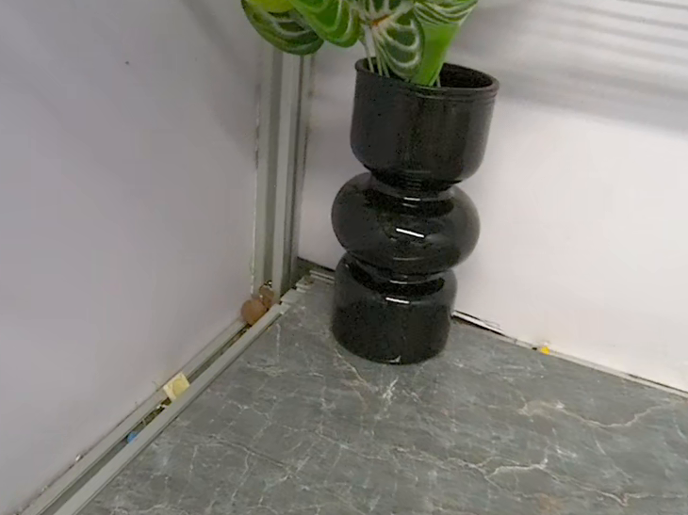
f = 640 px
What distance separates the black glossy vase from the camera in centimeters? 41 centimeters.
